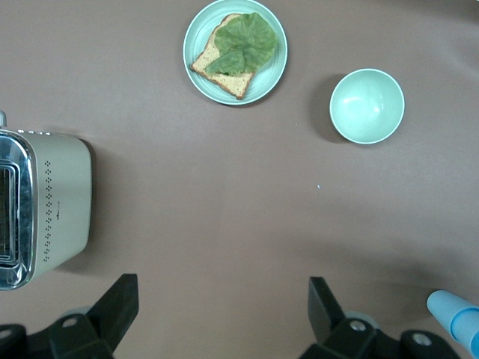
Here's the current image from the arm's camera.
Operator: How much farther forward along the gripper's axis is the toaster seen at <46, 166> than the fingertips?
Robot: 30.8 cm in the pointing direction.
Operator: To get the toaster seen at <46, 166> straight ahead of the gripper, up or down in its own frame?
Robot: It's up in the gripper's frame.
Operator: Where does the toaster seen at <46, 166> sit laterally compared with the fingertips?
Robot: My estimate is 30.7 cm left.
